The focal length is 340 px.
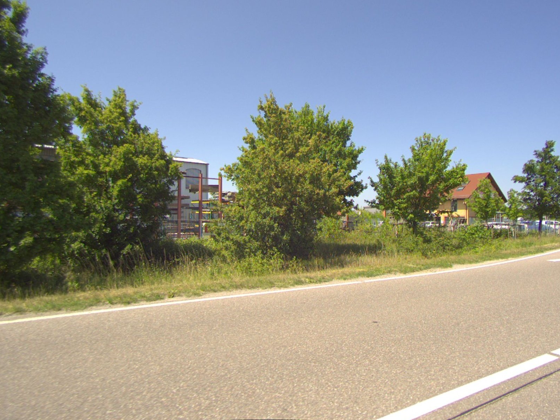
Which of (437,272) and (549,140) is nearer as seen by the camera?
(437,272)

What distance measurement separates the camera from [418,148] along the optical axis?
18242 millimetres

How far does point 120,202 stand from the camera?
42.8ft

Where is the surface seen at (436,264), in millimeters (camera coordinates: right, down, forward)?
(4601, 1549, 10294)

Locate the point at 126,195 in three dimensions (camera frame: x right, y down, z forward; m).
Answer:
(-5.90, -0.53, 13.02)

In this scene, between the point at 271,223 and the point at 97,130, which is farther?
the point at 97,130

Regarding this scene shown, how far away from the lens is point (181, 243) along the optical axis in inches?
639

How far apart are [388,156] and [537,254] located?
9.57 metres

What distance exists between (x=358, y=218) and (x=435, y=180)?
11604 millimetres

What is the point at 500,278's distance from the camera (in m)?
8.09

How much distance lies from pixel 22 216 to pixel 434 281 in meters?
8.56

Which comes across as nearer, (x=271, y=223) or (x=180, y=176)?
(x=271, y=223)

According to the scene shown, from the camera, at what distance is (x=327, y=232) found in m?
27.2

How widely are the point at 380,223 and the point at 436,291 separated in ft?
90.5

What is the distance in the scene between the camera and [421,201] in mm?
20258

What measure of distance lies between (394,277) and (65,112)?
8252 millimetres

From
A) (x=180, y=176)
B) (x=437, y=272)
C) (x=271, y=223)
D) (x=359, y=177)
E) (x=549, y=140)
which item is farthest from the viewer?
(x=549, y=140)

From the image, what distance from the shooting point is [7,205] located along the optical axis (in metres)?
6.86

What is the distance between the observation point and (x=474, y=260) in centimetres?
1128

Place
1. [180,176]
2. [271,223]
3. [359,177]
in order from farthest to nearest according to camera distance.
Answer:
[359,177] > [180,176] > [271,223]

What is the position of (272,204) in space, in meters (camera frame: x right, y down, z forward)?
(-0.30, -0.21, 13.70)

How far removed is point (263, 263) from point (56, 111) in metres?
6.19

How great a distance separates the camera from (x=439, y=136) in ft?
65.0
